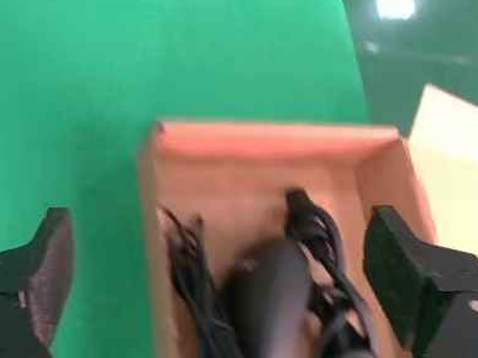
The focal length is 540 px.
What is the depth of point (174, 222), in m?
0.327
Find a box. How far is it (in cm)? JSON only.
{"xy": [474, 187], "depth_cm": 42.7}
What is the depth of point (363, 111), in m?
0.419
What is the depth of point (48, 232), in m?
0.136
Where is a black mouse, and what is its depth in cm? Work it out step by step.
Pixel: (267, 287)
Edges: (223, 303), (300, 327)
Size in pixels = √((300 − 223)² + (327 − 303)²) = 81 px
Physical size ≈ 4.5 cm
Distance = focal length × physical size ÷ size in pixels = 540 × 4.5 ÷ 81 = 30.0 cm
